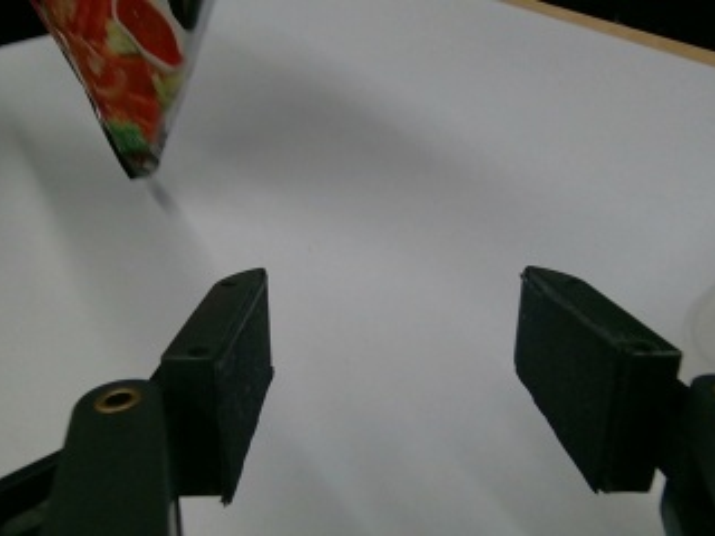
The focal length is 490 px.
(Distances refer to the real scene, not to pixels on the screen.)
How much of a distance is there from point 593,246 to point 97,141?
32.8cm

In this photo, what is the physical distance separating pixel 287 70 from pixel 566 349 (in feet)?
1.242

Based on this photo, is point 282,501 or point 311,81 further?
point 311,81

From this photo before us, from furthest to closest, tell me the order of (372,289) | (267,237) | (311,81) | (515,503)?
(311,81)
(267,237)
(372,289)
(515,503)

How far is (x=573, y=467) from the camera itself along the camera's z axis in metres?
0.169

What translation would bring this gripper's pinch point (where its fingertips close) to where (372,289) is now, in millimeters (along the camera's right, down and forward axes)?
(-1, 2, 120)

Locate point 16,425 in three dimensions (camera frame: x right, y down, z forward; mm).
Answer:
(-138, 64, 193)

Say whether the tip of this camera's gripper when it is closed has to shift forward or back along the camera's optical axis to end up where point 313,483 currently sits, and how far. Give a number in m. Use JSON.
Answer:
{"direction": "forward", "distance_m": 0.058}

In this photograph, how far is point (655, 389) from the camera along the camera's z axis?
70mm

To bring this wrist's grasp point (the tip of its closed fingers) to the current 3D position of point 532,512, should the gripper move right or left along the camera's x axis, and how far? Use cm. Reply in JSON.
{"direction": "right", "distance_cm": 5.1}

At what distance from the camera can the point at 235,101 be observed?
1.214 ft

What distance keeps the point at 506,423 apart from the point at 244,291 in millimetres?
131

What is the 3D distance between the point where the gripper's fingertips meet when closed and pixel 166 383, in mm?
56

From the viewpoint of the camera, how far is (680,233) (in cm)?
24.6

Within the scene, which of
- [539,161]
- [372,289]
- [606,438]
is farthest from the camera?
[539,161]

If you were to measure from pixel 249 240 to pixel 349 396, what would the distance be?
0.110 meters

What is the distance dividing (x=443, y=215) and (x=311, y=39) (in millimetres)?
270

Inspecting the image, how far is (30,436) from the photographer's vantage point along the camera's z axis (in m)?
0.190

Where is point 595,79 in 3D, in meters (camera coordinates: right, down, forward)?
(0.178, -0.141, 0.362)

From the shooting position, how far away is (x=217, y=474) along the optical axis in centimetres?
7.1

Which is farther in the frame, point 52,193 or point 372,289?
point 52,193

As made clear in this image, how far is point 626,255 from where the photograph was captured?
0.238 metres

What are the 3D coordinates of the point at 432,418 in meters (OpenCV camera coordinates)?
(0.029, 0.058, 0.185)

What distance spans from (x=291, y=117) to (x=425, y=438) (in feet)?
0.829

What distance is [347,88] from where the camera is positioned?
14.77 inches

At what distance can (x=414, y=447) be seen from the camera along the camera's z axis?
7.01 inches
